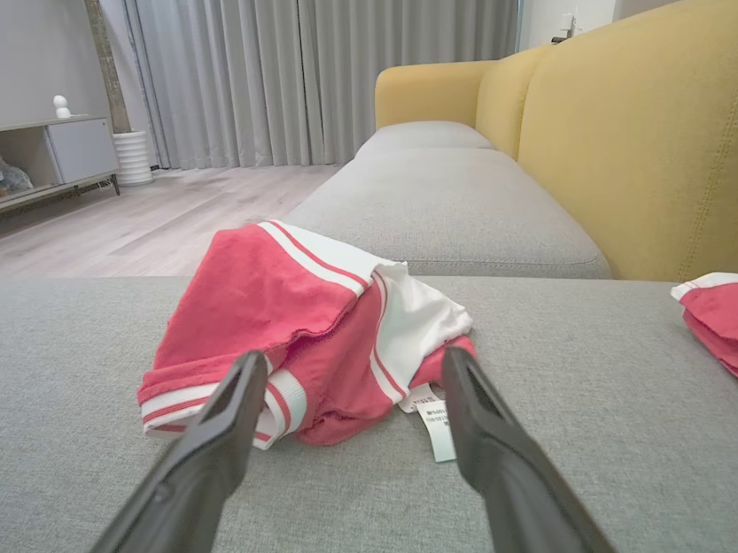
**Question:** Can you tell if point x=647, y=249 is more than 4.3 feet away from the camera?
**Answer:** no

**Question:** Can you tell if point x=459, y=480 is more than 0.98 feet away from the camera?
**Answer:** no

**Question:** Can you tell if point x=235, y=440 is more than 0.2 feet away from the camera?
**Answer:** yes

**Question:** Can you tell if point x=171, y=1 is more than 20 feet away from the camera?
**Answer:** no

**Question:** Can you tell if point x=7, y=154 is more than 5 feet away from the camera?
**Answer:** yes

